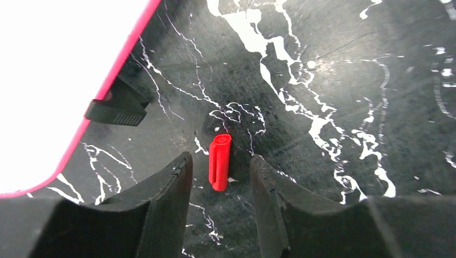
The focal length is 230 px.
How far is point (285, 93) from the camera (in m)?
0.14
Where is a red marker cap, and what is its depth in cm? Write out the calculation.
Position in the image: (219, 162)
Edges: (216, 190), (221, 134)
Size in pixels = sqrt((221 - 216)**2 + (190 - 134)**2) = 56 px
True size ~ 4.2 cm
Distance from the camera = focal length * true size / size in pixels = 230 * 4.2 / 56 = 17.2 cm
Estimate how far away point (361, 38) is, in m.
0.13
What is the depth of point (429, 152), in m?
0.15
